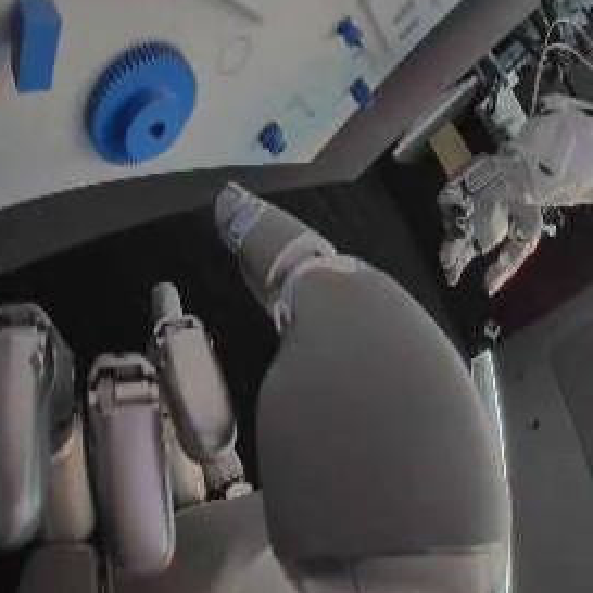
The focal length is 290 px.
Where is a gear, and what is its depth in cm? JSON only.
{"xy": [142, 103], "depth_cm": 11.8}
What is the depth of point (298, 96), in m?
0.234
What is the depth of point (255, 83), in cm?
18.6
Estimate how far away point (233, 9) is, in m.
0.120
